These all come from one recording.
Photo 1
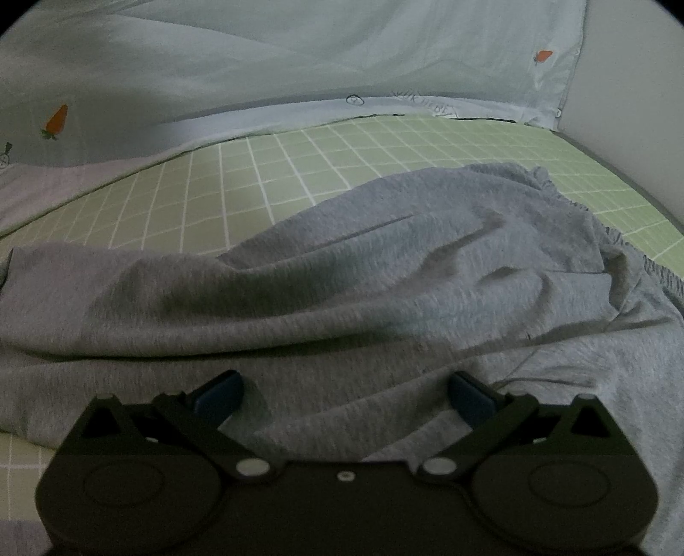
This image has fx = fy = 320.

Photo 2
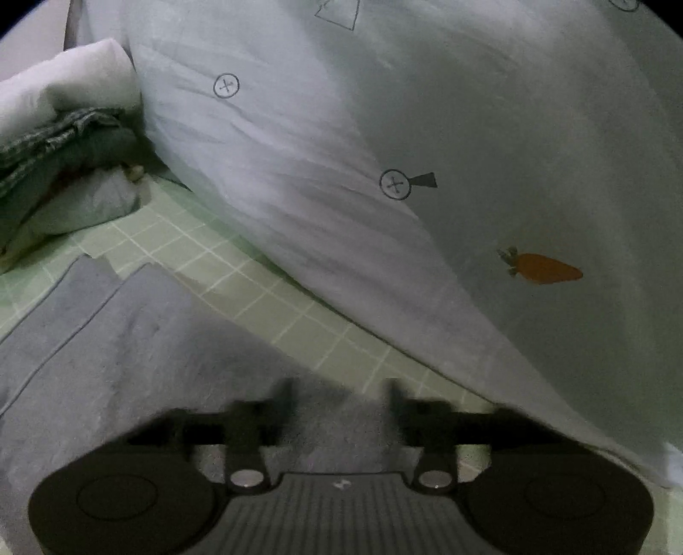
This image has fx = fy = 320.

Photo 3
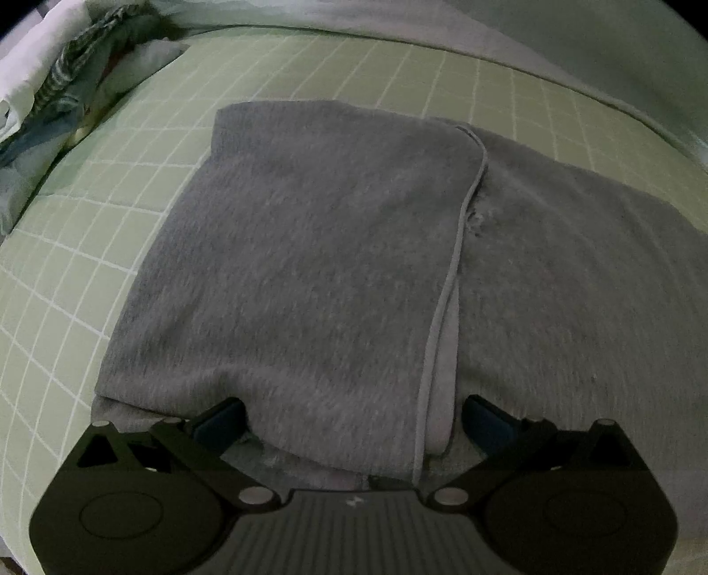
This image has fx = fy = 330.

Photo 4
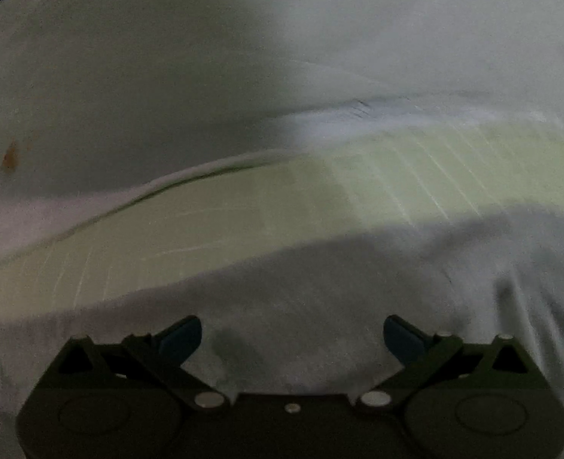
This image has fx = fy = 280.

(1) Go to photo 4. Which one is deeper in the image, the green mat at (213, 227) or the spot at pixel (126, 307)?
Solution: The green mat at (213, 227)
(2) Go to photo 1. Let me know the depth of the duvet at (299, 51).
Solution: Approx. 12.2 in
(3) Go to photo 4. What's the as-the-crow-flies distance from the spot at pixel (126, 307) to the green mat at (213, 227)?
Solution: Approx. 3.6 in
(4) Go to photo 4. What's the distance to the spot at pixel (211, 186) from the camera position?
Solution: Approx. 10.3 in
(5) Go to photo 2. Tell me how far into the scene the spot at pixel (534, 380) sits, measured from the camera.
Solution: Approx. 9.9 in
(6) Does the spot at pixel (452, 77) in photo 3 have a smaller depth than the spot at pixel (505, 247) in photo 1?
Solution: No
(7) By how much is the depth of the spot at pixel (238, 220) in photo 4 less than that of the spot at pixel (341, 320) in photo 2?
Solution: 1.8 in
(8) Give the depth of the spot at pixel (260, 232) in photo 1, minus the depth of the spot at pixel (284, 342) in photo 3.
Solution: 2.1 in
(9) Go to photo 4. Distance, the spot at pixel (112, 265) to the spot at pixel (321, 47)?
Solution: Approx. 11.2 in
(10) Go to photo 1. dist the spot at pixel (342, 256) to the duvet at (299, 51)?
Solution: Approx. 12.4 in
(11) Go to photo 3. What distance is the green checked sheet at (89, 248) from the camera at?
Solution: Approx. 7.4 in
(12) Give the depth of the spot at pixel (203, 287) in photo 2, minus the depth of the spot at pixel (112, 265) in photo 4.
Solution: 1.7 in
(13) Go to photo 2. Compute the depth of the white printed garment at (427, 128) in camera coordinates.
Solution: Approx. 8.1 in
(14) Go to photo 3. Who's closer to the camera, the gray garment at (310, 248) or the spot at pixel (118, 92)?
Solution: The gray garment at (310, 248)
